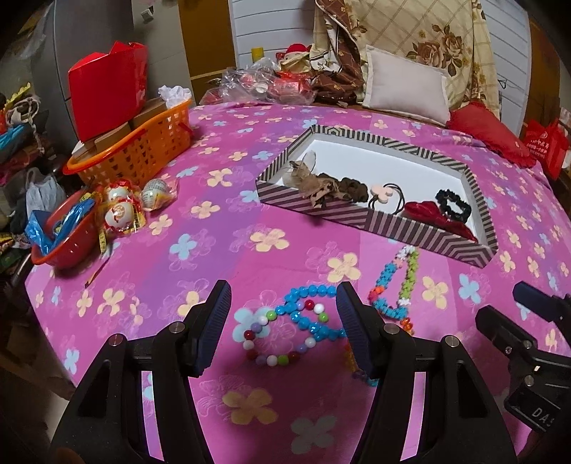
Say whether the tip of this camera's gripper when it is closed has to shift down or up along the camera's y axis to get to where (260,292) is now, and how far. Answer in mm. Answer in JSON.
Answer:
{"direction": "down", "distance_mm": 23}

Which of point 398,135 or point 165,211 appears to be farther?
point 398,135

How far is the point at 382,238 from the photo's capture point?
244 millimetres

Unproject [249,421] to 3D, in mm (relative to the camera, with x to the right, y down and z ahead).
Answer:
(-26, 148, 125)

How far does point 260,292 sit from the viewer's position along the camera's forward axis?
21.0 cm

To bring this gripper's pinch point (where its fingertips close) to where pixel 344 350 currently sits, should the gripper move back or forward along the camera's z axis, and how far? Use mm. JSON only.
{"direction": "forward", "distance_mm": 33}

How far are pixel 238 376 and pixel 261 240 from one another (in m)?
0.153

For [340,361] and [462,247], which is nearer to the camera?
[340,361]

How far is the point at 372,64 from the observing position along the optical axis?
721mm

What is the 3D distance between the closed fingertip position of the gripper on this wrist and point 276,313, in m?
0.069

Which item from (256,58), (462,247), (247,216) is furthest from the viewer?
(256,58)

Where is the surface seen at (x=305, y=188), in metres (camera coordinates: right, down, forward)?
(0.026, -0.051, 0.244)

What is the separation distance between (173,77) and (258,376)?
1635 mm

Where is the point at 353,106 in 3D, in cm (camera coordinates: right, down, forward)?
(29.1, -52.3, 76.7)

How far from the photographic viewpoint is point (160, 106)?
35.7 centimetres

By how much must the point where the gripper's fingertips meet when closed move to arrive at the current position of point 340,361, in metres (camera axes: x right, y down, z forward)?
(0.048, 0.071, 0.027)

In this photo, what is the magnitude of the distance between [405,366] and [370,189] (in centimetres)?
28.8

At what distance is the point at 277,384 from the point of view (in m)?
0.148

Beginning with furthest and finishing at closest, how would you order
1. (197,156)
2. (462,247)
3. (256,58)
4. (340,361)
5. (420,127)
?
(256,58) > (420,127) > (197,156) > (462,247) > (340,361)

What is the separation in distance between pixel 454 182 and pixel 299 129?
0.367m

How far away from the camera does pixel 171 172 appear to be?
1.316ft

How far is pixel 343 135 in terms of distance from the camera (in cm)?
39.4

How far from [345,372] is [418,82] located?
3.503 feet

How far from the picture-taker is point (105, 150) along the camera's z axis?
25.2 cm

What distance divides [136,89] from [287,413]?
0.556m

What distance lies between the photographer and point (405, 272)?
209mm

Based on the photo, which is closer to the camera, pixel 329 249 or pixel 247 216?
pixel 329 249
